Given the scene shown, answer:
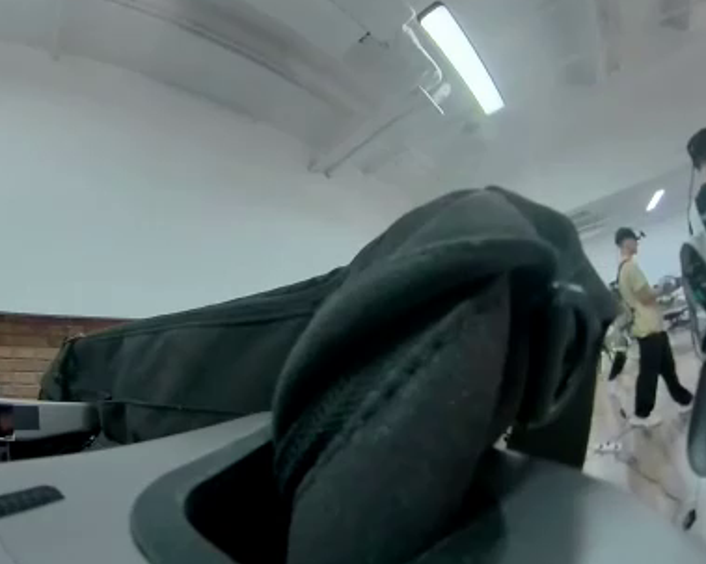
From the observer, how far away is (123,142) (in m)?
1.16

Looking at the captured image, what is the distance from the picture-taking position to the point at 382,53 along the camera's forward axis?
1.72 m

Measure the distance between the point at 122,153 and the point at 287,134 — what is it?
1311mm

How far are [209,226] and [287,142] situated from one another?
1075 millimetres

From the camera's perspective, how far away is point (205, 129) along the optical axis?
5.164 ft

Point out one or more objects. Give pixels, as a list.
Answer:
- bag (412, 388)

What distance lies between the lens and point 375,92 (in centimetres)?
208.7

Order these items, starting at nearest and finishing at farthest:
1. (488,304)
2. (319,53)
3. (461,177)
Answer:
1. (488,304)
2. (319,53)
3. (461,177)

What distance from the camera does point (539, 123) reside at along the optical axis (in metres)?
2.46

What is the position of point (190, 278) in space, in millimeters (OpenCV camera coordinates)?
(-843, -20, 1330)

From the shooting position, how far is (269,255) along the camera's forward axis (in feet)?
5.67

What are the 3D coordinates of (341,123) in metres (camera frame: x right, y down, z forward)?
(-0.075, -1.328, 2.184)

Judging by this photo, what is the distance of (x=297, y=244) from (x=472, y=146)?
7.159ft

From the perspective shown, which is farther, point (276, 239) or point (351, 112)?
point (351, 112)

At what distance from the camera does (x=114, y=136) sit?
1.13m

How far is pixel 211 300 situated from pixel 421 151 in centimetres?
242.7

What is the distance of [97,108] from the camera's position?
41.77 inches

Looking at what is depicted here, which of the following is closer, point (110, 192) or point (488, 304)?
point (488, 304)
